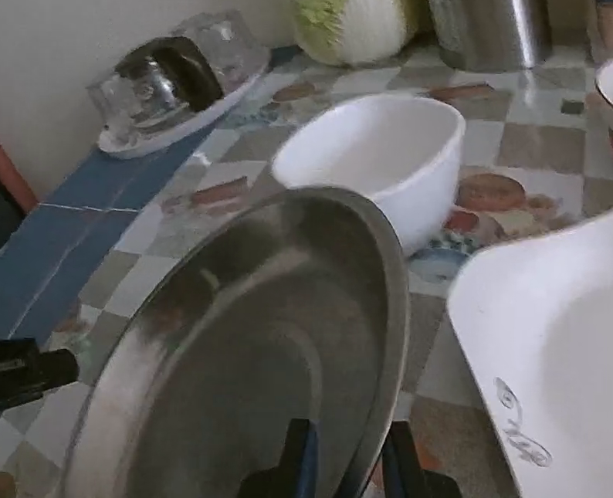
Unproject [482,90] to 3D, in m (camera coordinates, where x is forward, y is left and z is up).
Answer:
(0.410, -0.162, 0.154)

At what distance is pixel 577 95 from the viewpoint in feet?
1.172

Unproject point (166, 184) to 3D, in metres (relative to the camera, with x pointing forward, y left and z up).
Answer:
(0.479, 0.146, 0.069)

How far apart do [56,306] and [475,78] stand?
0.461 metres

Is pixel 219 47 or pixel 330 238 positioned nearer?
pixel 330 238

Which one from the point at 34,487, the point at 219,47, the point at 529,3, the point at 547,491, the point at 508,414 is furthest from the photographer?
the point at 219,47

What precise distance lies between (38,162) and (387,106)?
1.344 meters

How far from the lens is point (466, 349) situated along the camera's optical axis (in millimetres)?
196

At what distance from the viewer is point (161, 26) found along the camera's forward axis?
0.748 meters

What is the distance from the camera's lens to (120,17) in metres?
0.767

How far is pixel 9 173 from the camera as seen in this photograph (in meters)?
1.379

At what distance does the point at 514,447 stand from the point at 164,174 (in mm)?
444

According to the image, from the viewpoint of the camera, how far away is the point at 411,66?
494 millimetres

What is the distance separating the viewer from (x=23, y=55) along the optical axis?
3.173ft

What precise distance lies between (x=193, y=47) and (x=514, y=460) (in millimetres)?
533

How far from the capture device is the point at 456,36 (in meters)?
0.431

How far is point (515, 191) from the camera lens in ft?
0.974

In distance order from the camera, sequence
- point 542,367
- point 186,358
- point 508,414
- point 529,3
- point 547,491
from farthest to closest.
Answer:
1. point 529,3
2. point 186,358
3. point 542,367
4. point 508,414
5. point 547,491

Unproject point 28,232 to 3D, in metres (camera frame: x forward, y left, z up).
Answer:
(0.565, 0.377, 0.033)

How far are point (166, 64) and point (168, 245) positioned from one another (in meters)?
0.269

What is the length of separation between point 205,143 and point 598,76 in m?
0.396

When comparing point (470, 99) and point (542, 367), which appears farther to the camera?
point (470, 99)

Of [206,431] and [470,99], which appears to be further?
[470,99]
